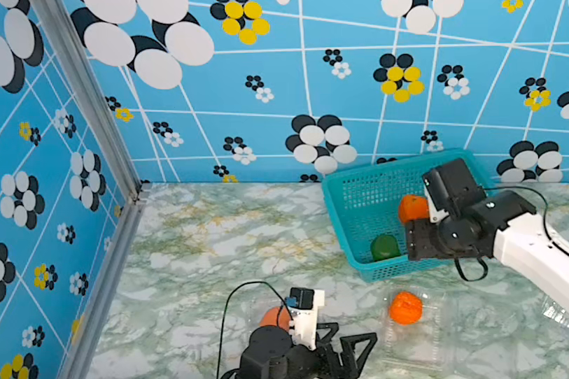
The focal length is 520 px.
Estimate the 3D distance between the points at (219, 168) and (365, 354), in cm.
65.2
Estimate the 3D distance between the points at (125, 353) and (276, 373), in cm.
41.9
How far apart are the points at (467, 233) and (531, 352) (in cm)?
42.2
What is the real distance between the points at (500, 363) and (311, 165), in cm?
61.3
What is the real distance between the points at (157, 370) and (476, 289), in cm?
63.6
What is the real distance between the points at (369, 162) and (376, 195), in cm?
10.2
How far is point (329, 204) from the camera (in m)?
1.06
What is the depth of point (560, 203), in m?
1.19
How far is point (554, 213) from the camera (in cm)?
118.3
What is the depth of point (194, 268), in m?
1.08
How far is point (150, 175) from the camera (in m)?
1.25
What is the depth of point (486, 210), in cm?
64.4
